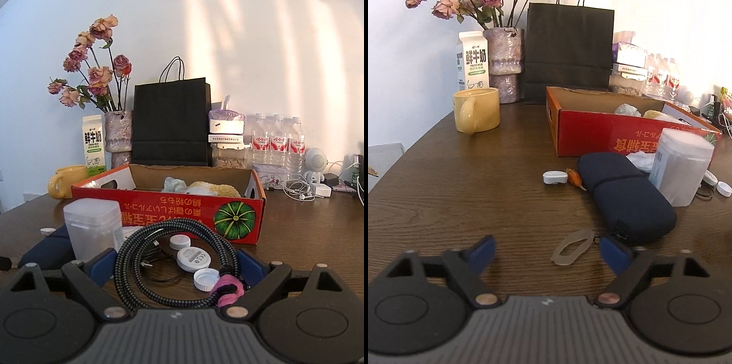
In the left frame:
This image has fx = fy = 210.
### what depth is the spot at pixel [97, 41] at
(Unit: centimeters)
75.0

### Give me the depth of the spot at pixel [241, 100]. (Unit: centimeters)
67.7

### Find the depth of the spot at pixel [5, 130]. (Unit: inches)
42.4

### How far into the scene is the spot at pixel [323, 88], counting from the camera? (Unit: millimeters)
572

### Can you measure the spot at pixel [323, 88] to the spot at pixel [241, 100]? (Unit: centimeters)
33.0

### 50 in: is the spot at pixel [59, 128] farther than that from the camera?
no

